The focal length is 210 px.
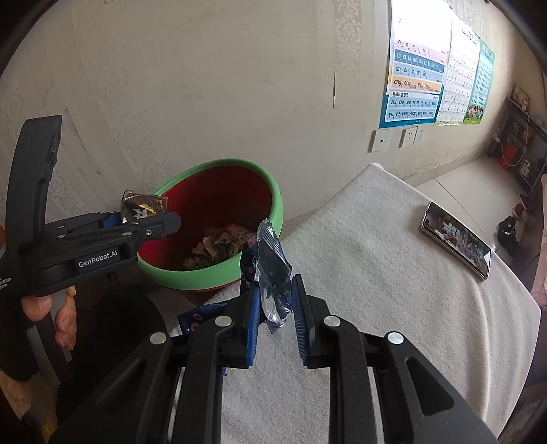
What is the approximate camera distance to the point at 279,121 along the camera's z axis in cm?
45.3

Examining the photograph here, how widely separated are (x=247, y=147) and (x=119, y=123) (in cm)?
30.7

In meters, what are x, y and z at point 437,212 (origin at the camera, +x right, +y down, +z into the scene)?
(0.276, -0.031, 0.274)

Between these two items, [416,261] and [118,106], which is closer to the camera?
[416,261]

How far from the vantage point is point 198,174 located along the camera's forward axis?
37.2 centimetres

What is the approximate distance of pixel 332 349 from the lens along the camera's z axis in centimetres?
6.7

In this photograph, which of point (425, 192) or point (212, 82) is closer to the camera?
point (212, 82)

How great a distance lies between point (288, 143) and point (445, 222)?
0.409 metres

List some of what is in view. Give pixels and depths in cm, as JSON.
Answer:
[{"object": "dark wrapper", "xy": [272, 270], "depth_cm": 12.4}]

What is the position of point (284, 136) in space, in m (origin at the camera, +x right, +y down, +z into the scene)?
(0.027, -0.236, 0.491)

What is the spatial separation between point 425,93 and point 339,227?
2.367 ft

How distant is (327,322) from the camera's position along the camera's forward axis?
0.251 ft

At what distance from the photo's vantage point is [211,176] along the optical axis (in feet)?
1.243

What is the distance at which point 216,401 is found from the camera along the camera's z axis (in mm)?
44

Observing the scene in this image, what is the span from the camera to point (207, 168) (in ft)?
1.214

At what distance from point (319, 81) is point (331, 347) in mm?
524

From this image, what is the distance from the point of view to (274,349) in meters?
0.200
